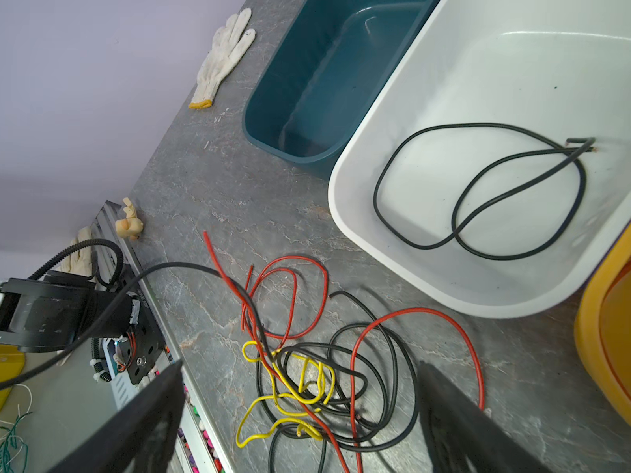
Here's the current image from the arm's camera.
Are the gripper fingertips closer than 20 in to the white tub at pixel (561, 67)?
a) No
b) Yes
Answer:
b)
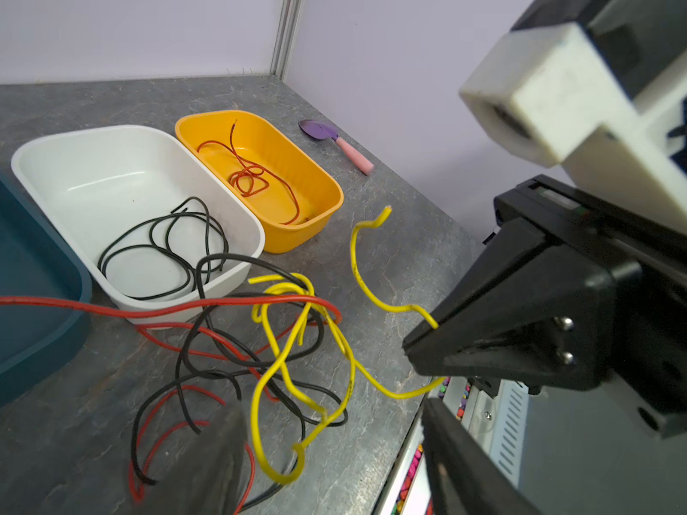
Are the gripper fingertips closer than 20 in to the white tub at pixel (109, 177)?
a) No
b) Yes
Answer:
b)
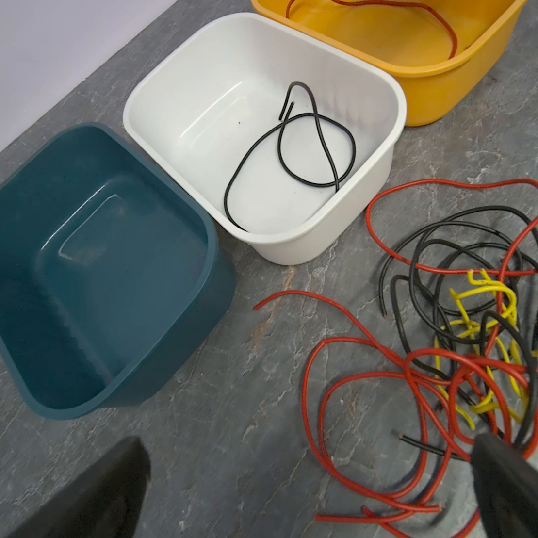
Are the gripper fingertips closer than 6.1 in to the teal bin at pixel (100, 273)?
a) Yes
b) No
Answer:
b)
